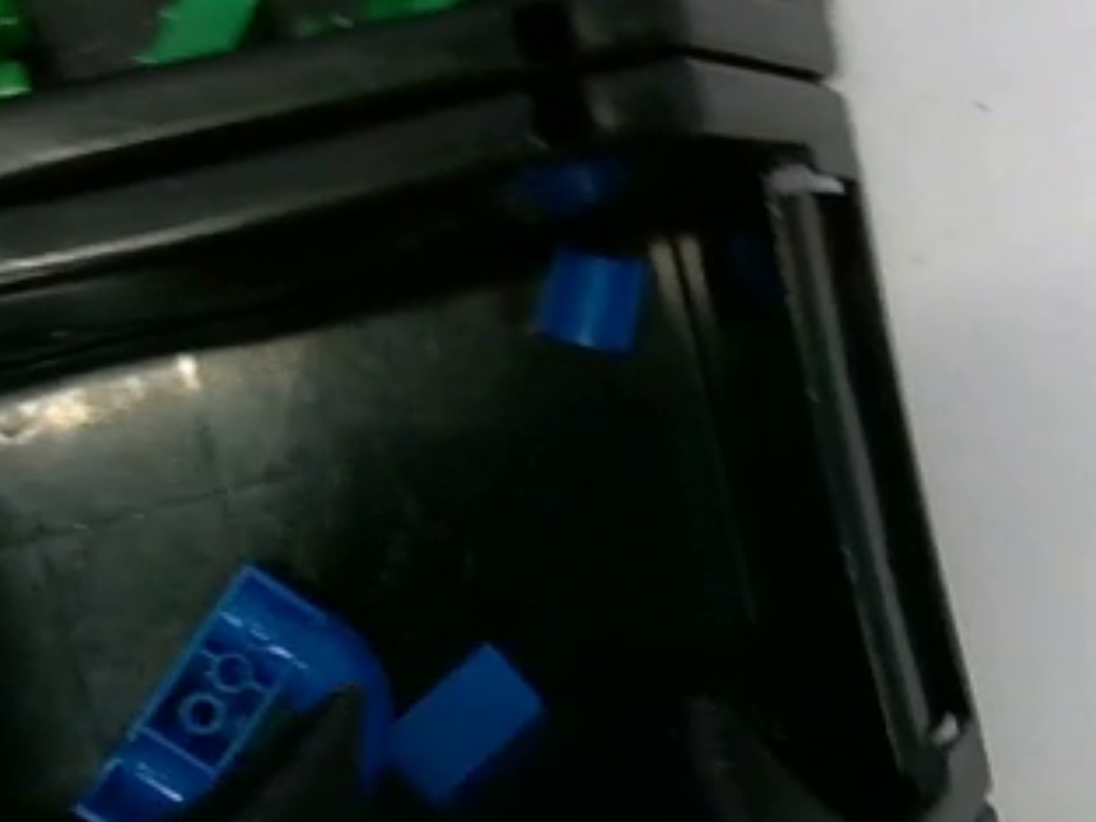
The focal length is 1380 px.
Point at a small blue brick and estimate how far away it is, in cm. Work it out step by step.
Location: (597, 295)
Edges: (547, 286), (642, 310)
Apparent span = √((642 - 547)² + (310 - 286)²) = 98 px
True span ≈ 1.7 cm
Distance from the camera = focal length · true span / apparent span = 1380 · 1.7 / 98 = 23.9 cm
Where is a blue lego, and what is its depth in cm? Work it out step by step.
Location: (463, 725)
Edges: (407, 777), (519, 677)
Apparent span = √((519 - 407)² + (777 - 677)²) = 150 px
True span ≈ 2.6 cm
Distance from the camera = focal length · true span / apparent span = 1380 · 2.6 / 150 = 23.9 cm
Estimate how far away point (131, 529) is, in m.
0.233
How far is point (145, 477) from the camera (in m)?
0.233
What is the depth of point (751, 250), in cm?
21.6
